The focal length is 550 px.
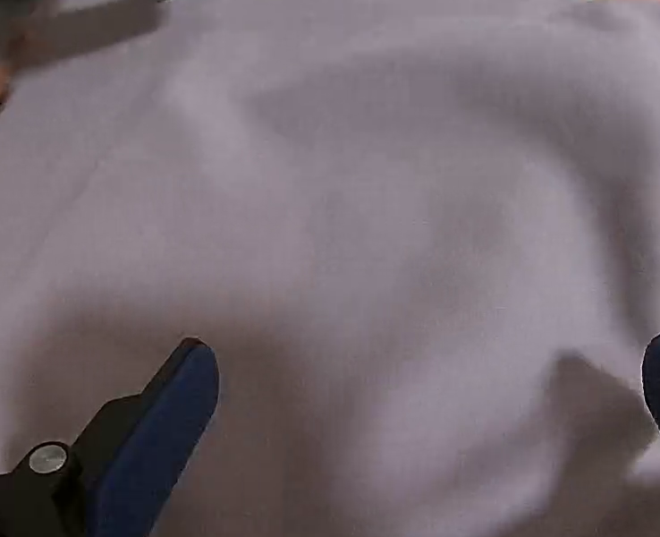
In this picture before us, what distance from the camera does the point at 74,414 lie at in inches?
6.36

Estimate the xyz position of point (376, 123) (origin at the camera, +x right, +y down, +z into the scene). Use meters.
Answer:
(0.016, -0.052, 0.191)

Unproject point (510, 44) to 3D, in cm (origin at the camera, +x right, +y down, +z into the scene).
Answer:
(6.3, -7.9, 17.6)

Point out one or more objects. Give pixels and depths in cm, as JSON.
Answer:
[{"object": "pants", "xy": [393, 208], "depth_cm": 17.4}]

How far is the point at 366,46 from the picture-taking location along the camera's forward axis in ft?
0.69

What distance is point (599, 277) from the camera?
0.14 metres

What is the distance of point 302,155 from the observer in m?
0.19

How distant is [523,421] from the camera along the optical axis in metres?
0.13

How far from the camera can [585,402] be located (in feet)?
0.41

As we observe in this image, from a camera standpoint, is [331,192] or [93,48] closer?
[331,192]

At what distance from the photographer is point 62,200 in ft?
0.67

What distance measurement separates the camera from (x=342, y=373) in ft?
0.49

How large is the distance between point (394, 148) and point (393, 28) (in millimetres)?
63

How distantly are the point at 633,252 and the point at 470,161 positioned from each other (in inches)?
2.34

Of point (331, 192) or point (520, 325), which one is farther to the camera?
point (331, 192)

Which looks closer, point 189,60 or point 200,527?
point 200,527

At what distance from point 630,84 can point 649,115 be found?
0.043ft
